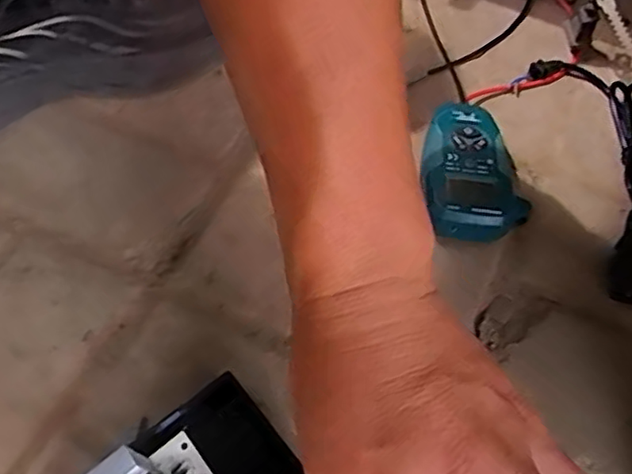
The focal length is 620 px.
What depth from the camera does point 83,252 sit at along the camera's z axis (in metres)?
0.411

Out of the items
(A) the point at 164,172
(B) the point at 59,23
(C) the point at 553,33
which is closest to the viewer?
(B) the point at 59,23

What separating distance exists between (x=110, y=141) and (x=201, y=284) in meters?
0.140

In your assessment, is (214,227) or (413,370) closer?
(413,370)

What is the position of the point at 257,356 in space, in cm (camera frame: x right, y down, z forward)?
(-3.6, 7.4, 38.1)

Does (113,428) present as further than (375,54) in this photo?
Yes

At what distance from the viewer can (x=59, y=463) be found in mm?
346

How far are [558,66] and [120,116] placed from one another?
1.142ft

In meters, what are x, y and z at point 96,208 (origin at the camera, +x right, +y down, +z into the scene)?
(-0.155, -0.020, 0.432)

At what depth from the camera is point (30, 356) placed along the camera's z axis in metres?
0.373

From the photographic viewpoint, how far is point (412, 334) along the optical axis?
213mm

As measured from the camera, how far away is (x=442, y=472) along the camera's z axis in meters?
0.185

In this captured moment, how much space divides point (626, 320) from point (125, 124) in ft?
1.227

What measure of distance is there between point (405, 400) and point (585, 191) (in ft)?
1.023

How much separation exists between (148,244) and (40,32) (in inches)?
6.18

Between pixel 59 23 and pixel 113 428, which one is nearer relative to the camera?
pixel 113 428

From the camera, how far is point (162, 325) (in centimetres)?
38.6

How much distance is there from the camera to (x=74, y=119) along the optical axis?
45.8cm

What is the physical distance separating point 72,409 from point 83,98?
0.231 m

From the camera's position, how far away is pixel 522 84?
500 millimetres

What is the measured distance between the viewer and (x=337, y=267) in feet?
0.706

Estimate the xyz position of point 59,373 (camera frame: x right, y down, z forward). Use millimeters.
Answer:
(-155, 83, 370)

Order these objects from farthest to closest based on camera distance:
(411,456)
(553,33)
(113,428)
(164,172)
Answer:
(553,33) → (164,172) → (113,428) → (411,456)
